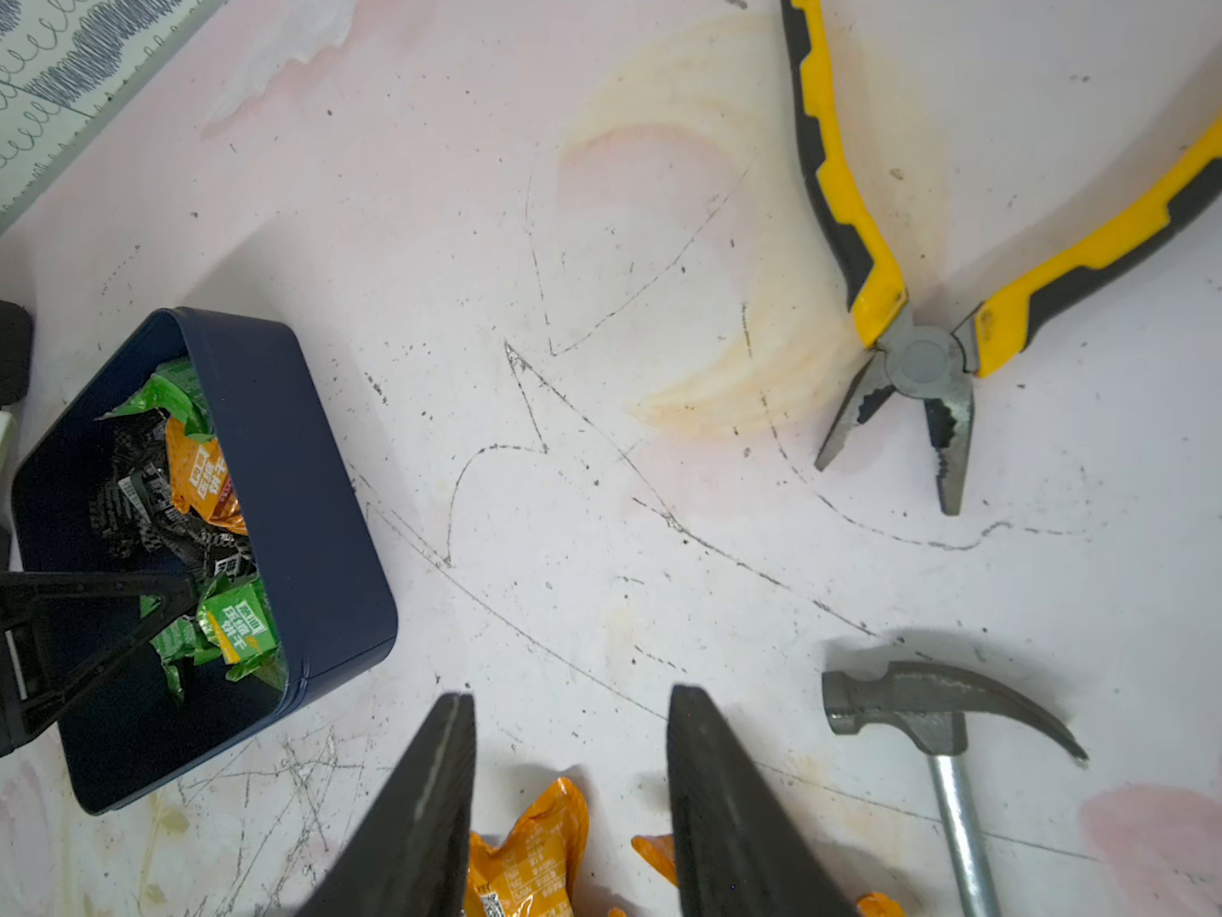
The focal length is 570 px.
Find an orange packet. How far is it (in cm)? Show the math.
Location: (201, 482)
Endpoints: (179, 420), (212, 524)
Size in the image = √((212 - 179)² + (524 - 420)²) = 109 px
Actual size ≈ 5.5 cm
Distance from the camera = focal length · actual size / size in the image = 570 · 5.5 / 109 = 28.8 cm
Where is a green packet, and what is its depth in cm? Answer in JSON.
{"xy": [172, 390], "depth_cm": 27.5}
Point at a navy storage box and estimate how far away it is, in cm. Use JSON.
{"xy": [133, 741], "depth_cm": 31.7}
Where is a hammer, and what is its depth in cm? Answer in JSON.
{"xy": [921, 698], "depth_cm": 17.3}
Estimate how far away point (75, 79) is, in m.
0.41
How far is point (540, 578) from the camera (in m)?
0.25
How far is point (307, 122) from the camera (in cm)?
31.8
